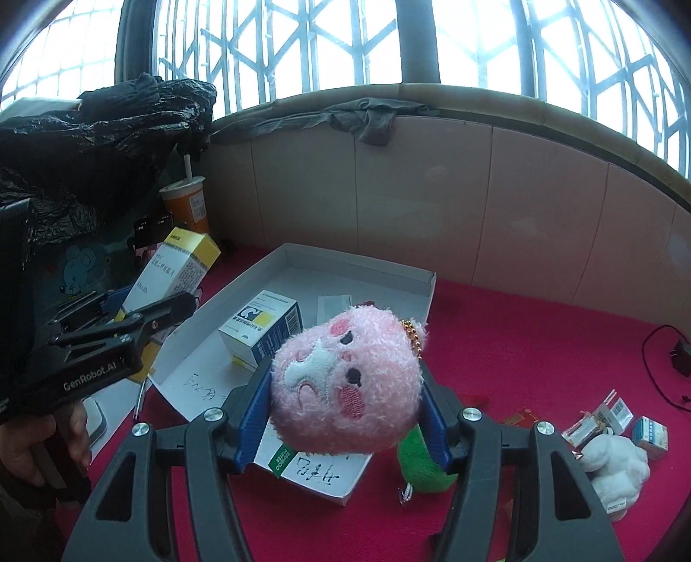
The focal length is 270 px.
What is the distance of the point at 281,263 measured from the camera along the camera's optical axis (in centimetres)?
43.5

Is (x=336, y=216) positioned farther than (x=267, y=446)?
Yes

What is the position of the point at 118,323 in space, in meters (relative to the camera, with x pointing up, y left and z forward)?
(-0.017, 0.124, 0.108)

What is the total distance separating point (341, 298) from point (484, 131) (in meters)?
0.294

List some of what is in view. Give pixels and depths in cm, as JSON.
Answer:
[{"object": "pink plush", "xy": [349, 381], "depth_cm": 8.9}, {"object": "white tray", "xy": [425, 276], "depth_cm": 35.3}]

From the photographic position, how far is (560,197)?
0.262 m

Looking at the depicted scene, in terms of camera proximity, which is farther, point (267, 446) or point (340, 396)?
point (267, 446)

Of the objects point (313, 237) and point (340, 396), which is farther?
point (313, 237)

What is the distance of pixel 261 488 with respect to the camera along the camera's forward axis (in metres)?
0.167

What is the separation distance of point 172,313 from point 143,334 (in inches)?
1.11

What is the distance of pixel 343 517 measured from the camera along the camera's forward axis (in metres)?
0.148

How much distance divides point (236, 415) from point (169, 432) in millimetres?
26

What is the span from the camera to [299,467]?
0.185 meters

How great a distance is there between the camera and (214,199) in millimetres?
500

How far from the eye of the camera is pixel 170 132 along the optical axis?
278mm

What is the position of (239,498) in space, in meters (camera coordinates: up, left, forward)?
(-0.170, 0.084, 0.158)

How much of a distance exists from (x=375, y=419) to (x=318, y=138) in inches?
15.59

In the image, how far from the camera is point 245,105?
0.582 metres
